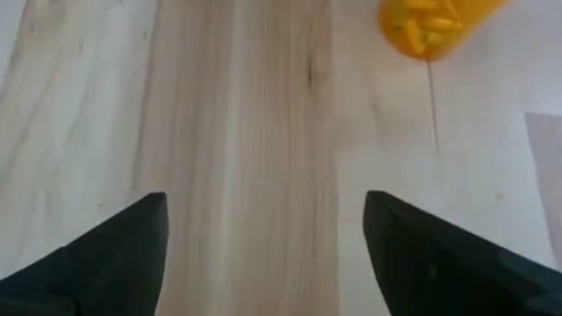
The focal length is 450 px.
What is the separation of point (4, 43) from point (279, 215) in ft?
0.410

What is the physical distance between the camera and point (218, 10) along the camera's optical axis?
0.190 metres

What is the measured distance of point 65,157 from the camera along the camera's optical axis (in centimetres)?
15.4

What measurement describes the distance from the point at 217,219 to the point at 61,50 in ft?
0.296

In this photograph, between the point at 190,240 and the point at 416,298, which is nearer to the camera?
the point at 416,298

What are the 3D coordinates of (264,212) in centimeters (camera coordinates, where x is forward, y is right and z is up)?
(16.5, -0.7, -2.0)

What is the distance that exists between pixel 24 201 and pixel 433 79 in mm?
172

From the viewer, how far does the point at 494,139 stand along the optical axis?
201 millimetres

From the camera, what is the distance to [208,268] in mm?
154

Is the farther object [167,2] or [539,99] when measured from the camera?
[539,99]

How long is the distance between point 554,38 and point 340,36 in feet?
0.358

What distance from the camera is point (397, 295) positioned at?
0.093 metres

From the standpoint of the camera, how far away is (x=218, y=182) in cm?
16.5

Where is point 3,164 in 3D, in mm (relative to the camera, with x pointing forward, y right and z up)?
(147, -97, -2)

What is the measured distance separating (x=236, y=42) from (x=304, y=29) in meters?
0.032

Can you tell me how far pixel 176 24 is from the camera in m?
0.182

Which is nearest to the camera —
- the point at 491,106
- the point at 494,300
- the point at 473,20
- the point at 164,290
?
the point at 494,300

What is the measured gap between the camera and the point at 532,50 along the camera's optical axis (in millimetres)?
223

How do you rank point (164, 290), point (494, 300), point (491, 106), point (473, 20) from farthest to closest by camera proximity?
1. point (491, 106)
2. point (473, 20)
3. point (164, 290)
4. point (494, 300)

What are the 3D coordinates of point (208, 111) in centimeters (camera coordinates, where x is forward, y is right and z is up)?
(17.3, -2.8, 1.8)

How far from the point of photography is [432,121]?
0.196m

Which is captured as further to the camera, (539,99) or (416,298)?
(539,99)

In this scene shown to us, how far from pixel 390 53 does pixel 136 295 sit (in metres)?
0.160
